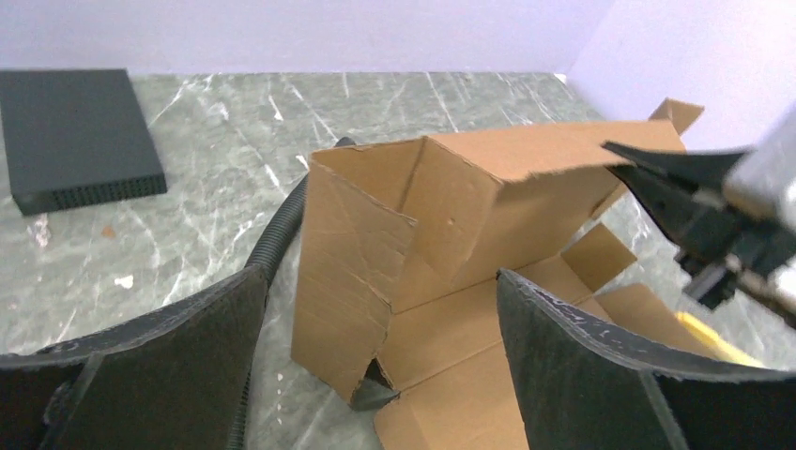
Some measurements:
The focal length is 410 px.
How far does the hand need to go straight ahead to be even with the black corrugated hose? Roughly is fine. Don't use digits.
One hundred thirty-two millimetres.
How far does the hand need to go straight ahead to be even with the yellow highlighter? Roughly is fine. Don't use digits.
One hundred two millimetres.
Is the yellow highlighter leftward or rightward of the gripper?
Right.
Left or right of the claw is the black corrugated hose?
Left.
